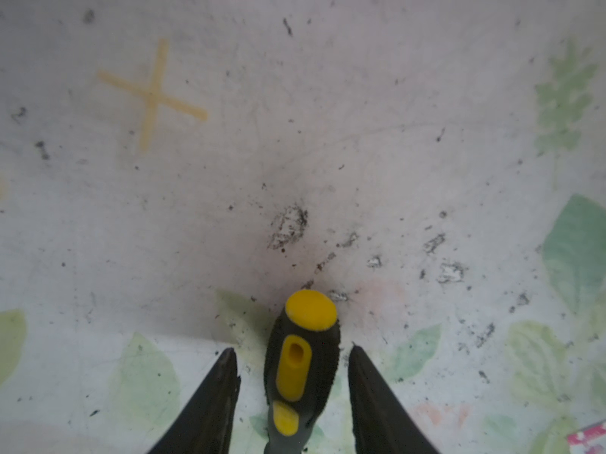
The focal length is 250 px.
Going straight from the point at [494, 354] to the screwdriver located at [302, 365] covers 97 mm.
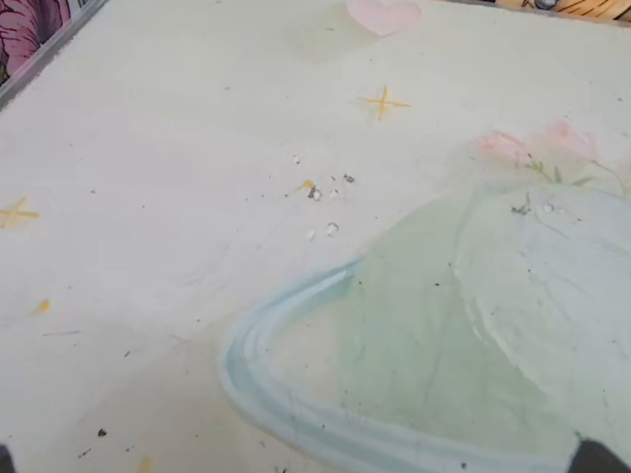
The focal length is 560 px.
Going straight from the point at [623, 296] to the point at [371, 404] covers 116 mm.
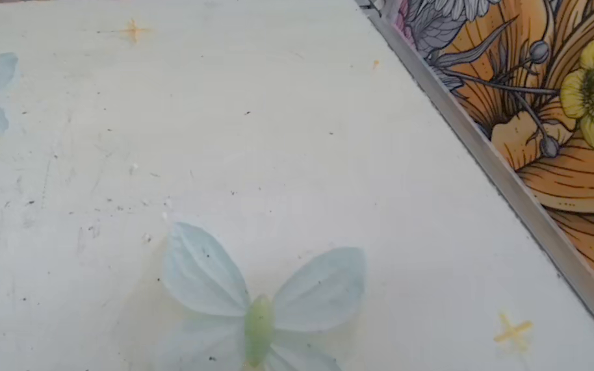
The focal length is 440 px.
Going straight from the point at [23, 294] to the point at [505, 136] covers 360 mm.
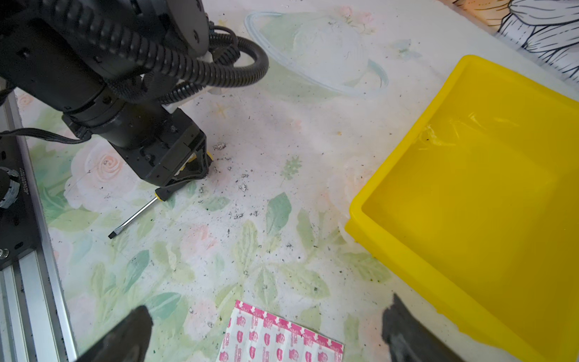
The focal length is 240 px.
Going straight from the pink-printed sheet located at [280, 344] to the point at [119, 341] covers 210 mm.
